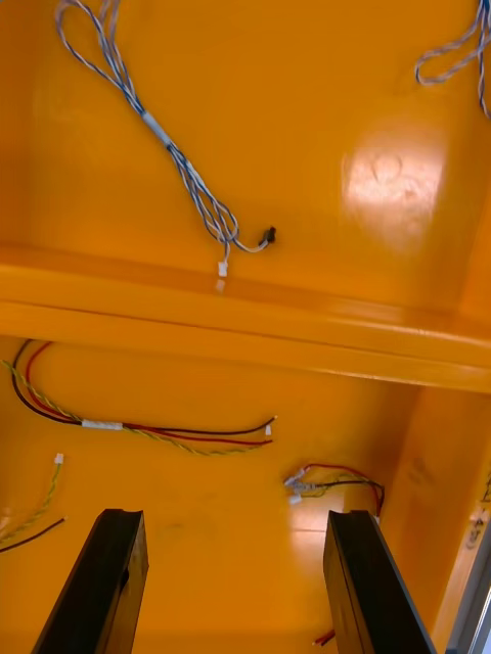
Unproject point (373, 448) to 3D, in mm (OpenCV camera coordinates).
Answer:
(99, 88, 291)

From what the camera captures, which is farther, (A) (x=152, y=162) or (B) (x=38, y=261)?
(A) (x=152, y=162)

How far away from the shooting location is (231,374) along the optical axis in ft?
0.860

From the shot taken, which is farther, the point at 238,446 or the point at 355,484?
the point at 355,484

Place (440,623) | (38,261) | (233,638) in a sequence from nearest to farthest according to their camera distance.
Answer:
(38,261), (440,623), (233,638)

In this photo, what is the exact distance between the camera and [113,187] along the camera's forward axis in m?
0.226

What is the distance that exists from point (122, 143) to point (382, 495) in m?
0.296

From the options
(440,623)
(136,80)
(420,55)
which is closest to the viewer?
(136,80)

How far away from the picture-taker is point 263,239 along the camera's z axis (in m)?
0.241

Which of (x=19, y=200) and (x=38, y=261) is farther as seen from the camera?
(x=19, y=200)

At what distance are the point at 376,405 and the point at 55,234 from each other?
23.5 centimetres

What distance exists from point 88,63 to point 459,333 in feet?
0.808

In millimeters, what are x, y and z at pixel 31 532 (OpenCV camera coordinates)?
(-135, 136, 262)

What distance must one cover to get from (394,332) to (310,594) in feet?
0.759

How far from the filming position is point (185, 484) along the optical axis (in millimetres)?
273

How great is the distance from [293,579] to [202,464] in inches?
4.89

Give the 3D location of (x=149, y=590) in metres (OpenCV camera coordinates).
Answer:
(-0.062, 0.189, 0.286)

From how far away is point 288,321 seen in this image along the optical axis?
193 millimetres

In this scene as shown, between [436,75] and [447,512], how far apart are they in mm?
273

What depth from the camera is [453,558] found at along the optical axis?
24.9 centimetres

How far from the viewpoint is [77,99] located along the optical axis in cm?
21.4

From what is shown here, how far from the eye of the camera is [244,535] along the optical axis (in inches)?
11.37

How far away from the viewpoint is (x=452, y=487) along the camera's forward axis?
0.839 ft
